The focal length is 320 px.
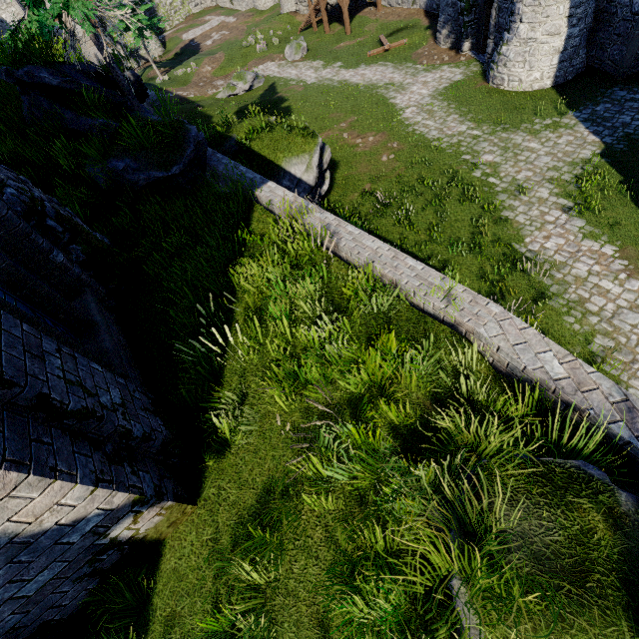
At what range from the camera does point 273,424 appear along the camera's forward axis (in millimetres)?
4203

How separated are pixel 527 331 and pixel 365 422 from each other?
238 cm

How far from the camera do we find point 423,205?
13016mm

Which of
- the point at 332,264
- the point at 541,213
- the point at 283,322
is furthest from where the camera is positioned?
the point at 541,213

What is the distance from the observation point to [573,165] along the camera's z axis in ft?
40.7

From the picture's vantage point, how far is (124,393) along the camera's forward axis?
370 centimetres

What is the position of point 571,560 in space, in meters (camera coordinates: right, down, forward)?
(1.92, 1.84, 2.44)

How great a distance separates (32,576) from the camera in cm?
269

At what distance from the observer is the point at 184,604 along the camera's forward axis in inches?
130

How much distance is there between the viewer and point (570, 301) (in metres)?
9.23

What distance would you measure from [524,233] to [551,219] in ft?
3.58

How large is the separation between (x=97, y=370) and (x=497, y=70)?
2220 cm

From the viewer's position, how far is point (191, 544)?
11.8 feet

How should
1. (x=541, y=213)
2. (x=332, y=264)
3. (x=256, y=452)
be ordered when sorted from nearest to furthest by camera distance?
(x=256, y=452) → (x=332, y=264) → (x=541, y=213)

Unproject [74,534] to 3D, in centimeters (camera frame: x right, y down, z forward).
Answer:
(-209, 184, 273)

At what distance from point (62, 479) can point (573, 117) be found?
797 inches

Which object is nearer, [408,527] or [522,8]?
[408,527]

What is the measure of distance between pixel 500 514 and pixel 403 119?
20.0m

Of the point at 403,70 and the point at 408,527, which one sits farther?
the point at 403,70

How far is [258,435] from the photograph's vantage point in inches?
164

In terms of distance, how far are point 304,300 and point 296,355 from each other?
1004mm

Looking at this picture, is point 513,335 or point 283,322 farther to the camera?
point 283,322

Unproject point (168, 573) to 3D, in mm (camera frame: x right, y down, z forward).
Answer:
(-1650, 2771, 3484)
